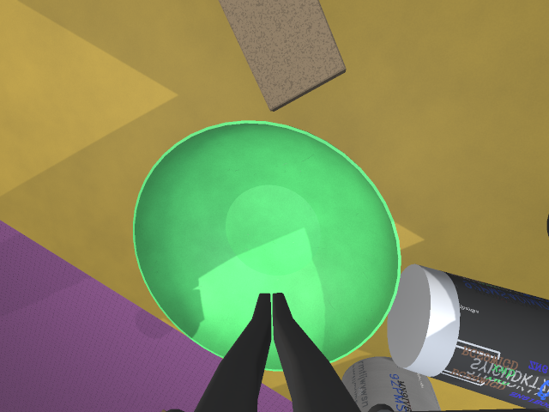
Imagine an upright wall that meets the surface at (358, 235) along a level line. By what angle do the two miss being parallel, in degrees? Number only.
50
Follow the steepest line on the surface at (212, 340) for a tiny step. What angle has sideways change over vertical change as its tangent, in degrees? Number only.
9
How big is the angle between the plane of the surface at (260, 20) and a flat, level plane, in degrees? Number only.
0
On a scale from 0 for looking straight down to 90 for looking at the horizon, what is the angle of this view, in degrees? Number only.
21
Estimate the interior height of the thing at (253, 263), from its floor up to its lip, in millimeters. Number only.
49
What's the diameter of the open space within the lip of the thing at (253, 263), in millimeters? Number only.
164
